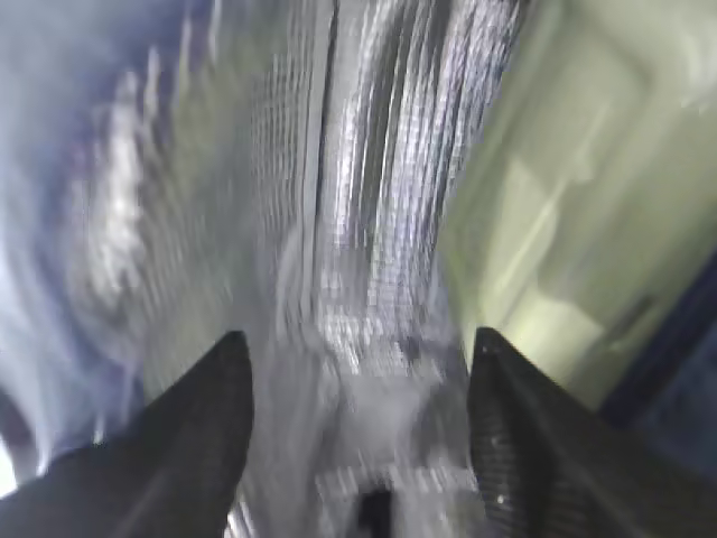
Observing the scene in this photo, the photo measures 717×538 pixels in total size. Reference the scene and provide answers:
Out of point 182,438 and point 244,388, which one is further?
point 244,388

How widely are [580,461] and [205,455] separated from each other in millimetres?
55

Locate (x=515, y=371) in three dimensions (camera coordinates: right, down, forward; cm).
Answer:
(2.7, 2.2, 9.8)

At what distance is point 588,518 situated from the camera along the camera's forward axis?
0.202 feet

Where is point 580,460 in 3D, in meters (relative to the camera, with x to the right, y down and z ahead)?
(0.028, 0.027, 0.071)

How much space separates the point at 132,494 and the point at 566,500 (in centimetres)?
5.1

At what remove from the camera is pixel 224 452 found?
0.320ft

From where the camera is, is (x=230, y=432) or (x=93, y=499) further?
(x=230, y=432)

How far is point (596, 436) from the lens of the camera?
79 mm

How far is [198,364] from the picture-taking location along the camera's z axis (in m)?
0.098

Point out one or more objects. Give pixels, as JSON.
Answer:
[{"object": "pale green lunch box", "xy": [560, 247]}]

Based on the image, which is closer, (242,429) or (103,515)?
(103,515)

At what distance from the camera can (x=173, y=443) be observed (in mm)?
75

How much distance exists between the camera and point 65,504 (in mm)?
60

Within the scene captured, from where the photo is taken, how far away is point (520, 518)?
87 mm

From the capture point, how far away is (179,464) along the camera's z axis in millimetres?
75

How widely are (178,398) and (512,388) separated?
0.055m
